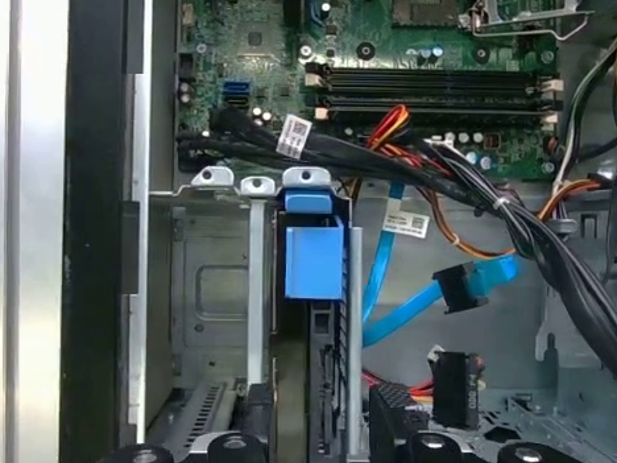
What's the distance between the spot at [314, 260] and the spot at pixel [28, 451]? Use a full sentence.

The distance separating the spot at [314, 260] and the spot at pixel [28, 451] is roughly 277 mm.

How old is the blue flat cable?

The photo can't show how old the cable is.

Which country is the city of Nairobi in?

Nairobi is in Kenya.

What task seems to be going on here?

A robot or hand-held gripper seems to be working on the drive bay and cables, perhaps to fit or remove a drive.

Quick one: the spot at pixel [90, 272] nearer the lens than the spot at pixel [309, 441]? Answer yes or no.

yes

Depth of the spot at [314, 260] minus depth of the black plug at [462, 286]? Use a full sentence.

Measured from the camera, the spot at [314, 260] sits behind the black plug at [462, 286] by 28 mm.

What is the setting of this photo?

Inside an open computer case

